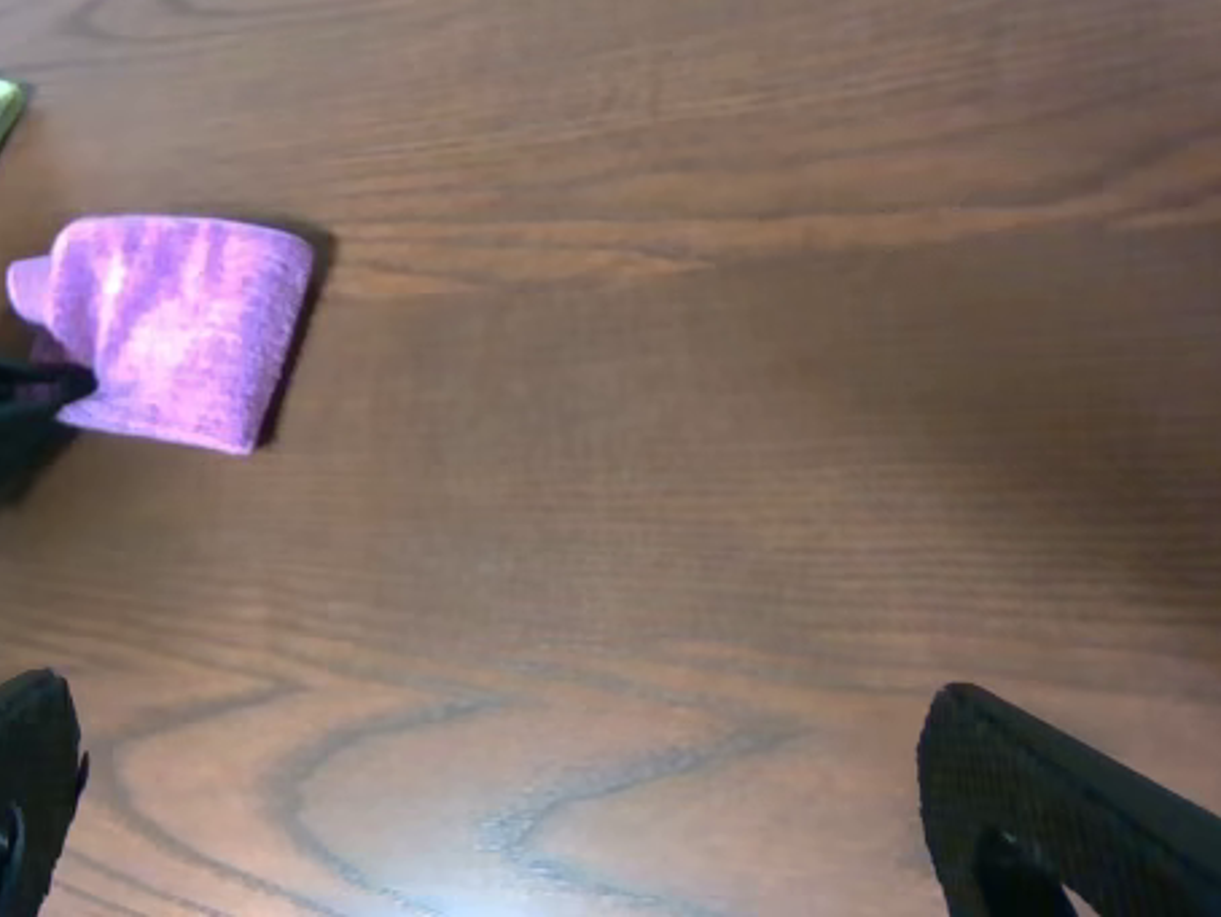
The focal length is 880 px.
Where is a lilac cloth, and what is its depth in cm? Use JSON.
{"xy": [162, 297], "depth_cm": 41.3}
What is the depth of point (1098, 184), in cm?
31.7
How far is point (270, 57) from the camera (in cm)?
51.1
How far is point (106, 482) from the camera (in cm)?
43.6
